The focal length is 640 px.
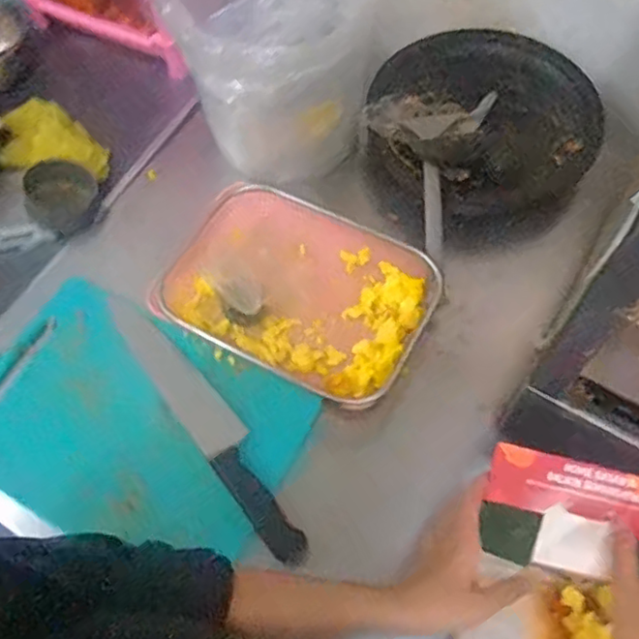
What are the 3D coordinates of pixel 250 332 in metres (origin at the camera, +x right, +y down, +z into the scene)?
(-0.080, 0.015, 0.745)

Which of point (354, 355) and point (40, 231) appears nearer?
point (354, 355)

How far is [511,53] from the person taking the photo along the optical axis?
0.872 metres

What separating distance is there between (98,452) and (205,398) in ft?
0.419

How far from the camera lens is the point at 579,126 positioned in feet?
2.740

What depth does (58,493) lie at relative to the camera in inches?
26.61

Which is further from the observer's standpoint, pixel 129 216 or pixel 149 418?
pixel 129 216

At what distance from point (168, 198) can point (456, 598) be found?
0.580 m

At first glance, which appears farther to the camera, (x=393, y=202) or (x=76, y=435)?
(x=393, y=202)

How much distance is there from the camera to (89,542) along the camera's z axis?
0.429 m

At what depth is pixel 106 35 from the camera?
0.985 metres

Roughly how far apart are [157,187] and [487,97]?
1.469 feet

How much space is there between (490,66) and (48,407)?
2.293ft

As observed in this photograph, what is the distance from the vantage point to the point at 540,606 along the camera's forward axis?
1.861ft

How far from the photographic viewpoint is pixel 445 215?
2.593ft

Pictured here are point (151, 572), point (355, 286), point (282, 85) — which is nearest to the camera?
point (151, 572)

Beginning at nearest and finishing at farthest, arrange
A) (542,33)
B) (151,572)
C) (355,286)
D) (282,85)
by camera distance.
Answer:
(151,572) < (282,85) < (355,286) < (542,33)

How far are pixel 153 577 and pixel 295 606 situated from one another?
104 millimetres

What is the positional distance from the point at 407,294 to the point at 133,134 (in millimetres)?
552

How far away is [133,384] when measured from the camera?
28.27 inches

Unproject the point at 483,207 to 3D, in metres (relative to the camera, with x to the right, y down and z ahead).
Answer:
(0.202, -0.137, 0.791)

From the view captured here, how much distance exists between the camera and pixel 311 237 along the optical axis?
792mm

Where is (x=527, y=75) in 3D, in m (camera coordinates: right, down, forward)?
(0.277, -0.326, 0.860)
